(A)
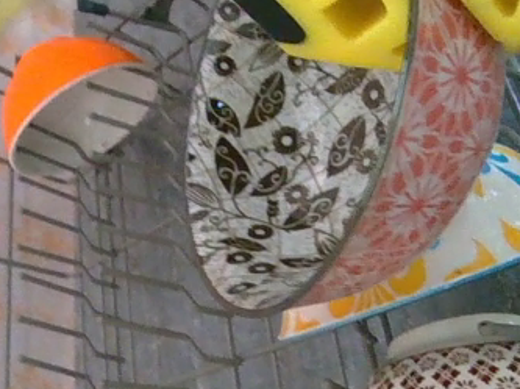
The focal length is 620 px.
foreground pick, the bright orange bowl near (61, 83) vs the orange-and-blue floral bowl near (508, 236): The orange-and-blue floral bowl.
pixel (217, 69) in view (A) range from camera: 22cm.
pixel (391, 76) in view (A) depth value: 20cm.
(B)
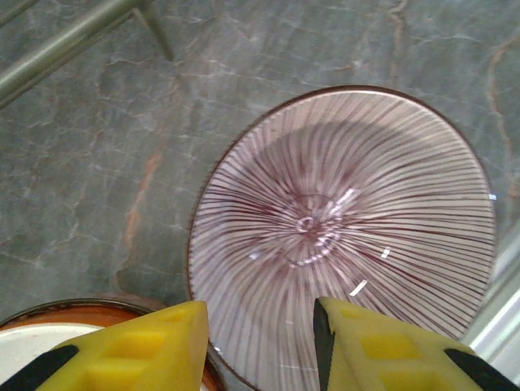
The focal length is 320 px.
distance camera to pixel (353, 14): 18cm.
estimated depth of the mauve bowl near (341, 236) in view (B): 15cm.
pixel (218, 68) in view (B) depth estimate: 17cm.
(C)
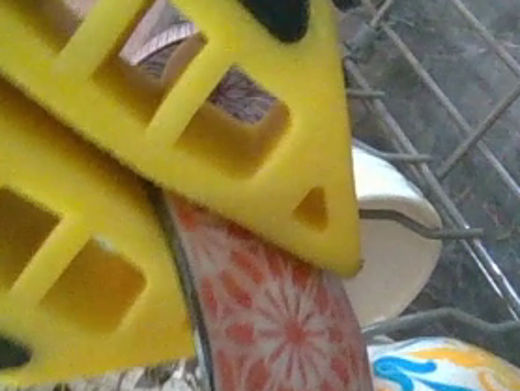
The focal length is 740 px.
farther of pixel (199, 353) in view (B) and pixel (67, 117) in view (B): Pixel (67, 117) in view (B).
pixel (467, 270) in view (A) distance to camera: 18cm.
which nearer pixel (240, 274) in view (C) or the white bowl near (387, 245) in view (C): Pixel (240, 274) in view (C).
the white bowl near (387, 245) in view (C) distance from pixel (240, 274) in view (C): 20cm.
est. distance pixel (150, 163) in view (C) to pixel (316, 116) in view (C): 2cm.
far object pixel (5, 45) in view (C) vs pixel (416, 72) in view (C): Pixel (416, 72) in view (C).
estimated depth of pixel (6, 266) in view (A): 51cm.
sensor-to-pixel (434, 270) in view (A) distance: 19cm.
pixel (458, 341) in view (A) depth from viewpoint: 20cm.
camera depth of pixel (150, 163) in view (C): 8cm.
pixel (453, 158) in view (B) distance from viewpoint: 12cm.
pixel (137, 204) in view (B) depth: 18cm.
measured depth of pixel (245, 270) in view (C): 8cm.
